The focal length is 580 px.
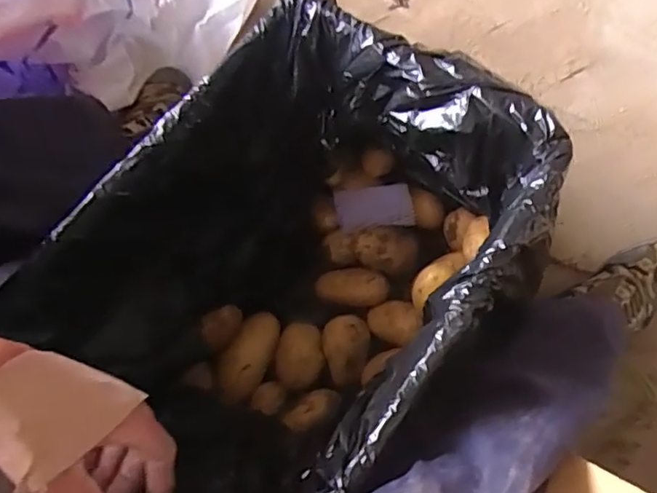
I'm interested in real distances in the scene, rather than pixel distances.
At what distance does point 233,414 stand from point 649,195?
621 mm

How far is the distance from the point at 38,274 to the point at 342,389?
33.2 cm

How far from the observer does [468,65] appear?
21.74 inches

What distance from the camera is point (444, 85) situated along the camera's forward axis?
1.831 ft

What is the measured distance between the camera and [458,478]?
16.74 inches

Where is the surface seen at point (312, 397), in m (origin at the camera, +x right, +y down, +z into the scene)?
(-0.012, 0.176, 0.701)

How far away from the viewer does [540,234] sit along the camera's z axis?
0.508 m

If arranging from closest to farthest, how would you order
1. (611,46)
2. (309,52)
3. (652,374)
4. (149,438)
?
(149,438), (309,52), (652,374), (611,46)

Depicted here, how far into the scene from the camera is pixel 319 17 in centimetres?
60.5

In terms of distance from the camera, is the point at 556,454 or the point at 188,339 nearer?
the point at 556,454

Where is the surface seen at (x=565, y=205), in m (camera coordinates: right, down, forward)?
(0.341, -0.059, 0.783)

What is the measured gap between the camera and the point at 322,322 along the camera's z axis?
76.4cm

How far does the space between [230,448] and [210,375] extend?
5.11 inches

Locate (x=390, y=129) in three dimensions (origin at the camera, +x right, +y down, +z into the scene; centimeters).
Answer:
(7.5, -13.3, 65.9)

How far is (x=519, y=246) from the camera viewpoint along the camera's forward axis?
49.7cm

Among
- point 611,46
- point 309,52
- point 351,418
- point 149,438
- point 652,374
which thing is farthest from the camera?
point 611,46

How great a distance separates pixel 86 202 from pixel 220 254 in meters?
0.153

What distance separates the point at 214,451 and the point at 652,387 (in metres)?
0.527

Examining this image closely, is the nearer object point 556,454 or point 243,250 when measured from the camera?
point 556,454

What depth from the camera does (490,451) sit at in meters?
0.449

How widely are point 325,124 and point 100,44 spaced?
320 millimetres

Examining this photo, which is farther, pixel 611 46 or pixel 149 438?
pixel 611 46

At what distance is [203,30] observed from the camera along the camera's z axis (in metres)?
0.865
